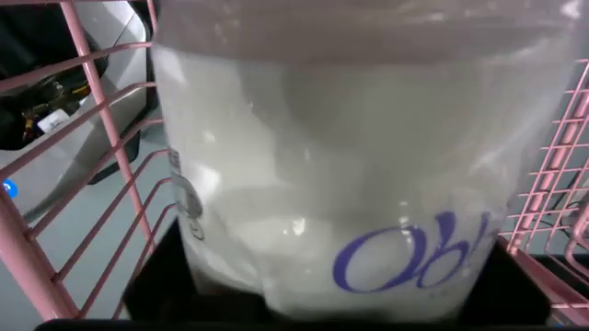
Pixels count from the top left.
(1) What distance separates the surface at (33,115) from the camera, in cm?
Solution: 64.5
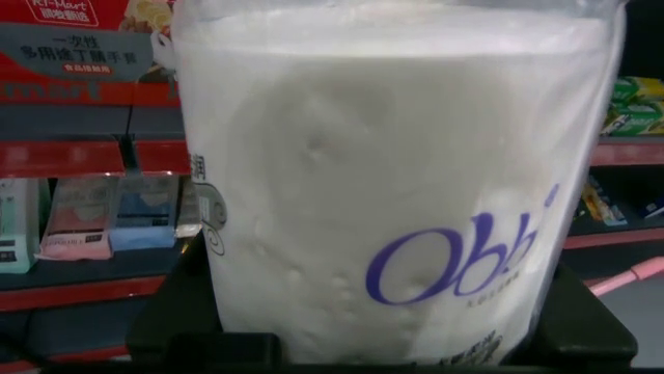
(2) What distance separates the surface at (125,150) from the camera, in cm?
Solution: 35.7
